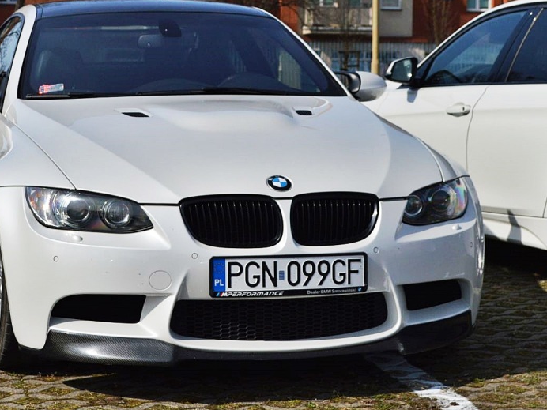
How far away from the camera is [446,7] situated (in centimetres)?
6233

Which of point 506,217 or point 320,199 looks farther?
point 506,217

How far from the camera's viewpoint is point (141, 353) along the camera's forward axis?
4.52 metres

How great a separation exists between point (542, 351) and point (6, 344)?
2264 mm

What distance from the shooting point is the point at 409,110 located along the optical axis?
321 inches

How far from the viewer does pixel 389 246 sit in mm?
4642

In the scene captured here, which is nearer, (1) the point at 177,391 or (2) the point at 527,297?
(1) the point at 177,391

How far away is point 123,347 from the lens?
179 inches

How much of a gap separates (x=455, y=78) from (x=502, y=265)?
118 centimetres

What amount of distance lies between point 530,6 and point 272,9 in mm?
51329

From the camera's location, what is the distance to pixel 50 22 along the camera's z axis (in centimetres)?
619

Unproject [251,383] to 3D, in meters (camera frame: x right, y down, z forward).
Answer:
(-0.08, 0.69, 4.93)

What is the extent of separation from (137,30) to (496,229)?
245cm

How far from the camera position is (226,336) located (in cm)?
456

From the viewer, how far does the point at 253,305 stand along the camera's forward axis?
179 inches

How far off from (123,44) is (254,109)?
3.09 feet

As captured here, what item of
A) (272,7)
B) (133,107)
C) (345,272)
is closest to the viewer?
(345,272)

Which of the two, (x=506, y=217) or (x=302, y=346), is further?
(x=506, y=217)

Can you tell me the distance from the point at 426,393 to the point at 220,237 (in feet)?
3.25

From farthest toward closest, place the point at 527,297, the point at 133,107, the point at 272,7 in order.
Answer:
the point at 272,7, the point at 527,297, the point at 133,107

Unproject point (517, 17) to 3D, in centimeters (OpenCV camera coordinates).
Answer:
(143, -110, 748)

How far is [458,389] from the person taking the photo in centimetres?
483

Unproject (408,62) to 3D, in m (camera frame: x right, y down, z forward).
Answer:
(0.84, -0.88, 7.91)
